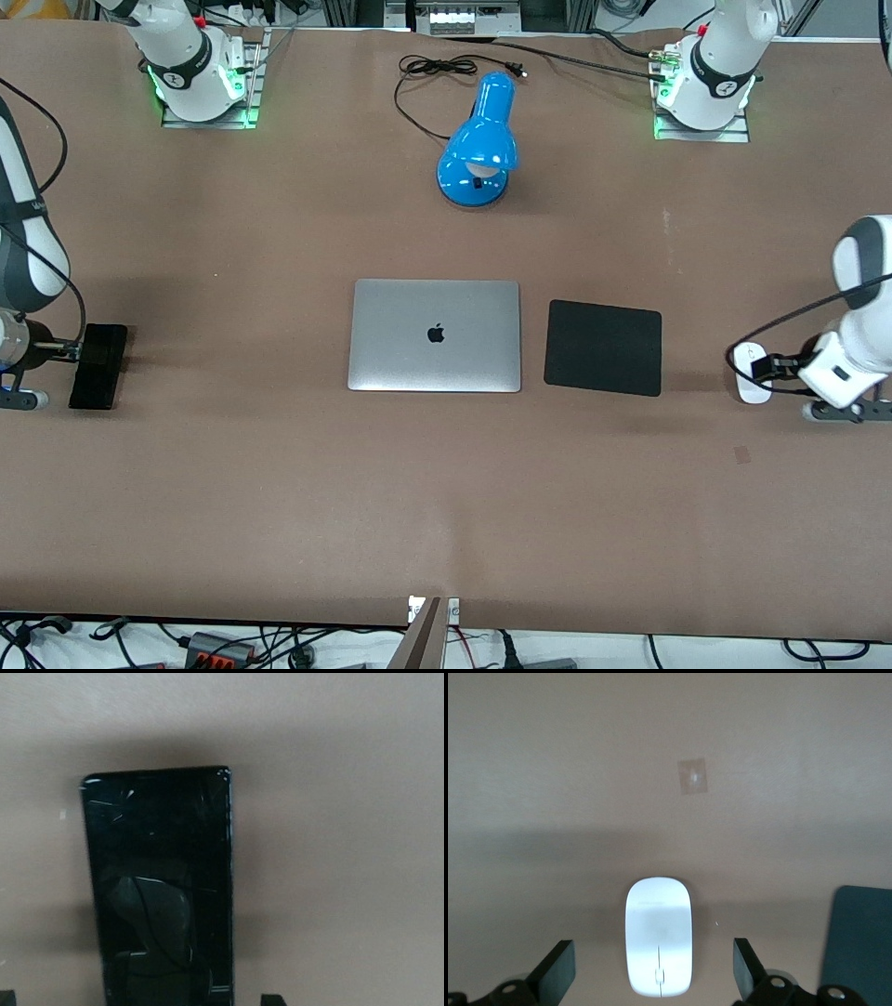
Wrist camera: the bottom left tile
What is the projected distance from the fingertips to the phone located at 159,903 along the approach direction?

3.6 centimeters

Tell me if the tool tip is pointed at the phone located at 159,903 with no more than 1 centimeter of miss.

nope

